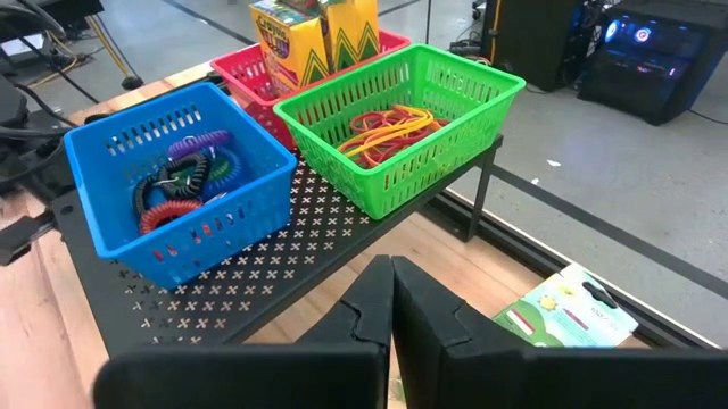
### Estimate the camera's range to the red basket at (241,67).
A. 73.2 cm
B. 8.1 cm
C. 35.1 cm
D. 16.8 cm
C

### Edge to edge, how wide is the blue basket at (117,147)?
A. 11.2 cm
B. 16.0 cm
A

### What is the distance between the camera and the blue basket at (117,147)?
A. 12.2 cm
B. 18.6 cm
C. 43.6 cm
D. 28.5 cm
D

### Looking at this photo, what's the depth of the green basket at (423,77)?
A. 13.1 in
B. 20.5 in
A

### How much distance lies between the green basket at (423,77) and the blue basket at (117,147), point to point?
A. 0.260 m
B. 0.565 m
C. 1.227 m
A

